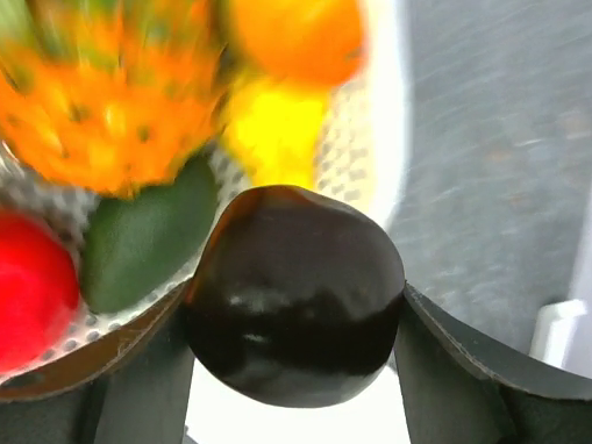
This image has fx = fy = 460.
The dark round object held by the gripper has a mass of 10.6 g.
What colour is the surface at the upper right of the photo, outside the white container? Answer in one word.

Grey

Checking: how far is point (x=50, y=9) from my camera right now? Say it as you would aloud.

Fourteen centimetres.

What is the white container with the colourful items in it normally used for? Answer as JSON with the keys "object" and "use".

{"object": "white container", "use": "holding or storing things"}

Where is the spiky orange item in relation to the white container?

The spiky orange item is in the white container.

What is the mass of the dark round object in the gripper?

The dark round object has a mass of 10.6 g.

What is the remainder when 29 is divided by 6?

The remainder is 5

